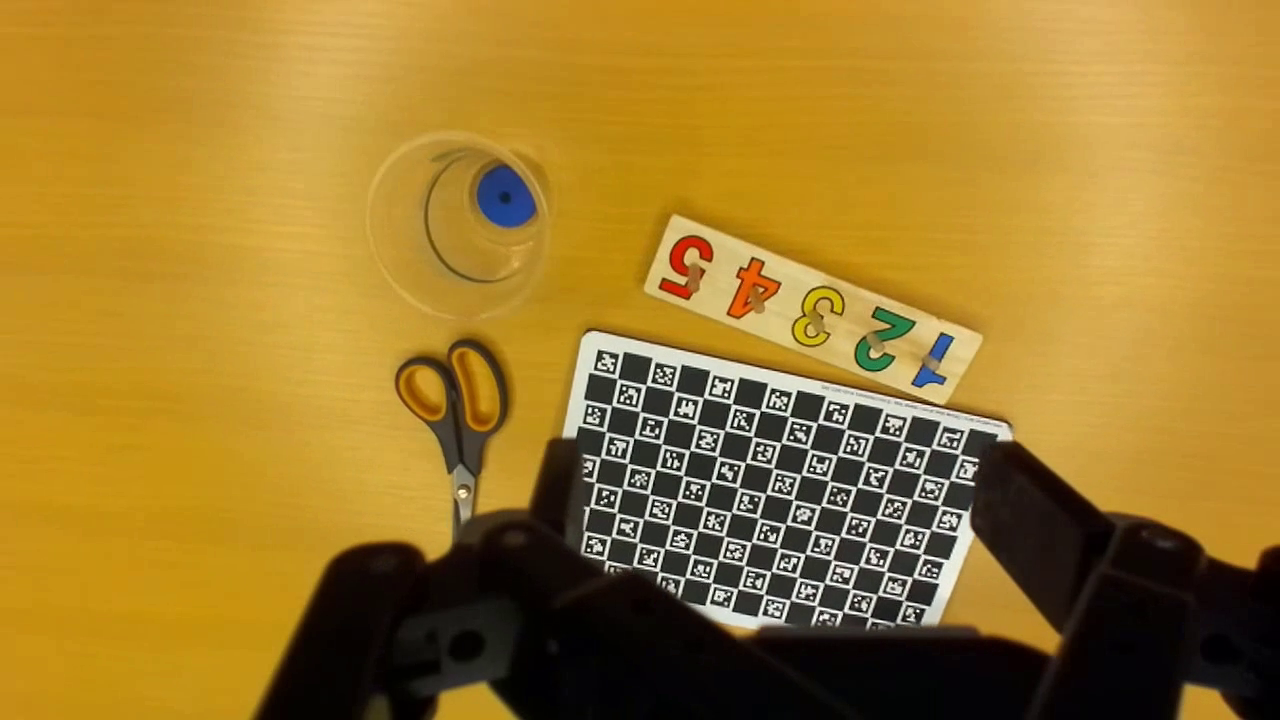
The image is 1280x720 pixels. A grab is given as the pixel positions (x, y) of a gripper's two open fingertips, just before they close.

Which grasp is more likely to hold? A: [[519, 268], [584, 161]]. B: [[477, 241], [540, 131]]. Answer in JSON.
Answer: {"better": "B", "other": "slips"}

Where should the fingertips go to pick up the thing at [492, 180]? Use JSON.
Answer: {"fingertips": [[492, 234], [529, 142]]}

